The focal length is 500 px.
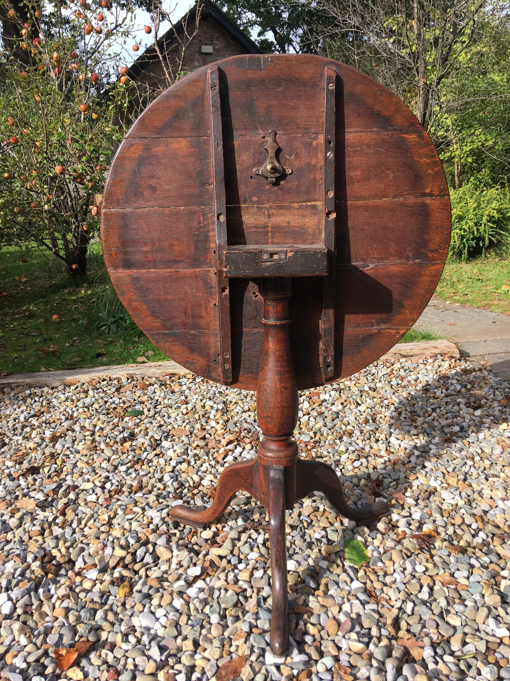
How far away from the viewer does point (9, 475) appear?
2652 mm

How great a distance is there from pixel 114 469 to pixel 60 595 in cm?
88

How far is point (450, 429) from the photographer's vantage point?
3.00 m

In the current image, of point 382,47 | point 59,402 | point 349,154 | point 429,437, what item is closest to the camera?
point 349,154

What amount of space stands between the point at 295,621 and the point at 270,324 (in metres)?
1.03

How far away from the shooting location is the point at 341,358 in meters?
1.80

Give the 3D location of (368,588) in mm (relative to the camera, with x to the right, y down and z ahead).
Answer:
(421, 923, 1847)

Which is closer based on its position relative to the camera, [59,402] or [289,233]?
[289,233]

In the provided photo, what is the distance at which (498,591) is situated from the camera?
182cm

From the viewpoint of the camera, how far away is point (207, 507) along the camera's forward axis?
233 centimetres

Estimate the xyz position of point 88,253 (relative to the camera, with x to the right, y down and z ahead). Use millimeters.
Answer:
(-2588, -1354, 7715)

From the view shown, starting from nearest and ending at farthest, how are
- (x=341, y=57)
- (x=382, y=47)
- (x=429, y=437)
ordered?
(x=429, y=437)
(x=382, y=47)
(x=341, y=57)

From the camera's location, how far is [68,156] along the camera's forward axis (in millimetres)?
5273

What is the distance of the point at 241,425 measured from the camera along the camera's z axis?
10.3ft

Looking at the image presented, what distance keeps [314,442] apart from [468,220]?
6718mm

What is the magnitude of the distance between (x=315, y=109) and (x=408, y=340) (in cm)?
328

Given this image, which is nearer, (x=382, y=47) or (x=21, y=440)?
(x=21, y=440)

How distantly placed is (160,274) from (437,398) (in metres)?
2.42

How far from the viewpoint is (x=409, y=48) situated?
8320 mm

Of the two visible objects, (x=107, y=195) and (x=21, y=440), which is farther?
(x=21, y=440)

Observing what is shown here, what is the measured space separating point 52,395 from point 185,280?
2373mm

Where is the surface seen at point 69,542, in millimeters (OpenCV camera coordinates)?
(-800, 869, 2141)

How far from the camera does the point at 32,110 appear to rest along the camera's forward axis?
19.5 ft
